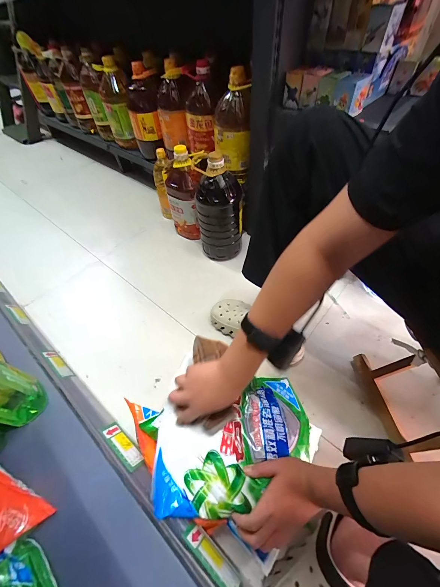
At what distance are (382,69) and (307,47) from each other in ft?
0.620

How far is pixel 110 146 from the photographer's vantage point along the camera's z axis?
1.381 m

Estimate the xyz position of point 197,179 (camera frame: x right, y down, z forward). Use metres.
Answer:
(-0.081, -0.417, 0.931)

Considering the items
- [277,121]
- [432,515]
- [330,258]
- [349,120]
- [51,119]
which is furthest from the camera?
[51,119]

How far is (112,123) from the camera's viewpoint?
49.60 inches

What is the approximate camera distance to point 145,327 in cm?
79.2

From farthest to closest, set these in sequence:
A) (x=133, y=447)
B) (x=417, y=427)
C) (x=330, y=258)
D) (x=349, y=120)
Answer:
1. (x=417, y=427)
2. (x=133, y=447)
3. (x=349, y=120)
4. (x=330, y=258)

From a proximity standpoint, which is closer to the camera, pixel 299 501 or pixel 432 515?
pixel 432 515

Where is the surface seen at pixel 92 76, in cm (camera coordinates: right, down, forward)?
(-63.7, -108.2, 127.2)

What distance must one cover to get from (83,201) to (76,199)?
4.1 cm

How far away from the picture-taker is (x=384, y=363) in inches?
26.70

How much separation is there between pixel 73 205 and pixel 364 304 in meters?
1.499

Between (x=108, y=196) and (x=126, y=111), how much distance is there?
42.4 cm

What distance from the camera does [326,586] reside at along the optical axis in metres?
0.388

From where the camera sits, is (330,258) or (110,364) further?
(110,364)

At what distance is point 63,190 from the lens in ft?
4.601

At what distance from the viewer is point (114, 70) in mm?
1112

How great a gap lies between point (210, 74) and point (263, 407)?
988 mm

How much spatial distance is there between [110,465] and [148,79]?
50.53 inches

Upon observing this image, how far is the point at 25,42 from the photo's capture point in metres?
1.648

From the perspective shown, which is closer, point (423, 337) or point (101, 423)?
point (423, 337)

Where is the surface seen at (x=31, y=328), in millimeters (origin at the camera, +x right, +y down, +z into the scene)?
(-450, 83, 607)

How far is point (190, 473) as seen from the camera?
0.407 metres
